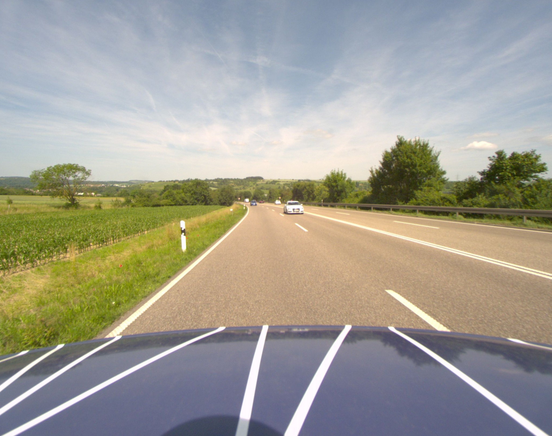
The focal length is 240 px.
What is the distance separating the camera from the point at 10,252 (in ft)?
33.9

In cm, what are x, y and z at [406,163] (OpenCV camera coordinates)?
(1298, -549, 2487)

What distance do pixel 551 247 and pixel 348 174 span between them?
41261mm

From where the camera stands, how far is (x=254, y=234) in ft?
39.3

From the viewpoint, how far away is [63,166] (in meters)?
54.3

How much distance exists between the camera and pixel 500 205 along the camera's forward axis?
1532cm

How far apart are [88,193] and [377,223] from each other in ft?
222

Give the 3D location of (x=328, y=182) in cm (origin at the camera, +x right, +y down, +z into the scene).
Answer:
(978, -680, 4634)

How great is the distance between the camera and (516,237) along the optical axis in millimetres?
10000

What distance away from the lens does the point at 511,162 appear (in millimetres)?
16512

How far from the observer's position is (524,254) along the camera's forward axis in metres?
7.17

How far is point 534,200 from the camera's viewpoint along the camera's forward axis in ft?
46.3

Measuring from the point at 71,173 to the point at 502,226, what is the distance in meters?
72.5

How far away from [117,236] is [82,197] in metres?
65.6

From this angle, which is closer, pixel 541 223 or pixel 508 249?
pixel 508 249

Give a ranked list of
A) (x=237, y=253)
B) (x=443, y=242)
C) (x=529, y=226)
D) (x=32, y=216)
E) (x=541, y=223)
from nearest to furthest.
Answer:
(x=237, y=253) → (x=443, y=242) → (x=529, y=226) → (x=541, y=223) → (x=32, y=216)

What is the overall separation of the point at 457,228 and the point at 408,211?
11541 millimetres

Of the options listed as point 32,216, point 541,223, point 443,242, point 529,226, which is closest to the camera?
point 443,242

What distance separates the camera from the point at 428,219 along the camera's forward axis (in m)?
18.0

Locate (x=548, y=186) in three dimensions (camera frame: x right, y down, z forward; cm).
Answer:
(1469, -174, 1380)

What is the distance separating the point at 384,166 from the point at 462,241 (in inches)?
844

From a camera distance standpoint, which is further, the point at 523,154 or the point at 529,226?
the point at 523,154

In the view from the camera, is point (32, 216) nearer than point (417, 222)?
No
